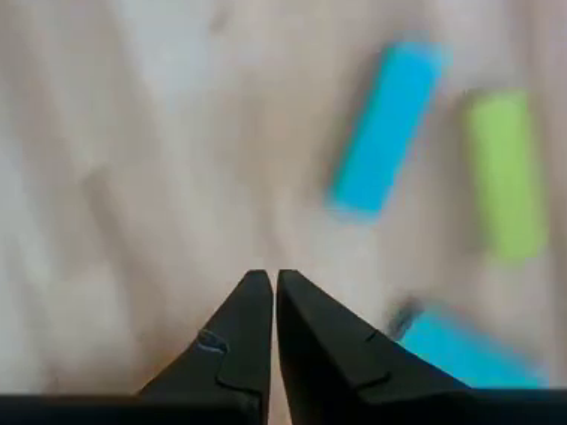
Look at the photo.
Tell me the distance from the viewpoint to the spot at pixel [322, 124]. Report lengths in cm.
22.8 cm.
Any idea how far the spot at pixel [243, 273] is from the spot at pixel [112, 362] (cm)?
8.7 cm.
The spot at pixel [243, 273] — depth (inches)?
9.6 in.
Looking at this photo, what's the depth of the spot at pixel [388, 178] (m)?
0.221 m.
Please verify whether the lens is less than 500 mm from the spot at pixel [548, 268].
Yes.
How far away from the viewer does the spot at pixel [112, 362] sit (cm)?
25.3 cm.
